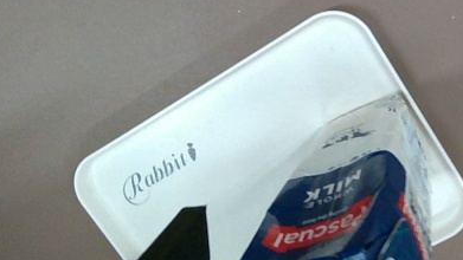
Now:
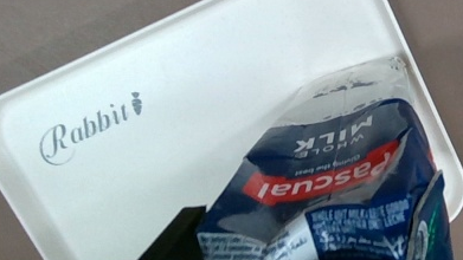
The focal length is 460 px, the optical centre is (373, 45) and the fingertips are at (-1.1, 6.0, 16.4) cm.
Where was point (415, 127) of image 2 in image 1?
[388, 181]
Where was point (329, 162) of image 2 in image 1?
[327, 212]
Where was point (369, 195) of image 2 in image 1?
[339, 248]
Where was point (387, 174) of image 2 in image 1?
[355, 229]
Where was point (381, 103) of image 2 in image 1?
[369, 156]
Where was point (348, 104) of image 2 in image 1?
[347, 155]
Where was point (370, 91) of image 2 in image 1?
[364, 142]
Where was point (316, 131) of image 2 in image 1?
[322, 182]
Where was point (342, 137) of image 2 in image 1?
[339, 188]
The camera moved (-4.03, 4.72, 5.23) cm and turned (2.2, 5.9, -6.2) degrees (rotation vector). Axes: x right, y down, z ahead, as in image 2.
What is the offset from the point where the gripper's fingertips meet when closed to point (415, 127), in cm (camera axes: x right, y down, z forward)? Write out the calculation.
Same point in image 1: (388, 181)
Lens distortion: small
With the camera's turn undone = (388, 181) rotated by (-2.2, -5.9, 6.2) degrees = (325, 199)
Parallax in x = 325 − 415 = -90 px
Pixels from centre = 325 − 373 = -48 px
Depth = (focal length × move right − pixels from centre × move ahead) ÷ parallax = (460 × (-4.03) − (-48) × 5.23) ÷ (-90) = (-1853.8 − (-251.04)) ÷ (-90) = -1602.76 ÷ (-90) = 17.8 cm
Right of the camera = (x − centre x) × depth ÷ focal length = (415 − 373) × 17.8 ÷ 460 = 1.6 cm
Down from the camera = (y − centre y) × depth ÷ focal length = (127 − 45) × 17.8 ÷ 460 = 3.2 cm
From the fingertips = (right, down, depth) − fingertips = (1.6, 3.2, 17.8) − (-1.1, 6.0, 16.4) = (2.7, -2.8, 1.4) cm
Between the fingers? no
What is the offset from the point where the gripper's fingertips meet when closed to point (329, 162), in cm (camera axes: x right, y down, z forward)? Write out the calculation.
Same point in image 1: (327, 212)
Lens distortion: small
With the camera's turn undone = (327, 212) rotated by (-2.2, -5.9, 6.2) degrees = (258, 227)
Parallax in x = 258 − 329 = -71 px
Pixels from centre = 258 − 373 = -115 px
Depth = (focal length × move right − pixels from centre × move ahead) ÷ parallax = (460 × (-4.03) − (-115) × 5.23) ÷ (-71) = (-1853.8 − (-601.45)) ÷ (-71) = -1252.35 ÷ (-71) = 17.6 cm
Right of the camera = (x − centre x) × depth ÷ focal length = (329 − 373) × 17.6 ÷ 460 = -1.7 cm
Down from the camera = (y − centre y) × depth ÷ focal length = (162 − 45) × 17.6 ÷ 460 = 4.5 cm
From the fingertips = (right, down, depth) − fingertips = (-1.7, 4.5, 17.6) − (-1.1, 6.0, 16.4) = (-0.6, -1.5, 1.2) cm
Between the fingers? maybe
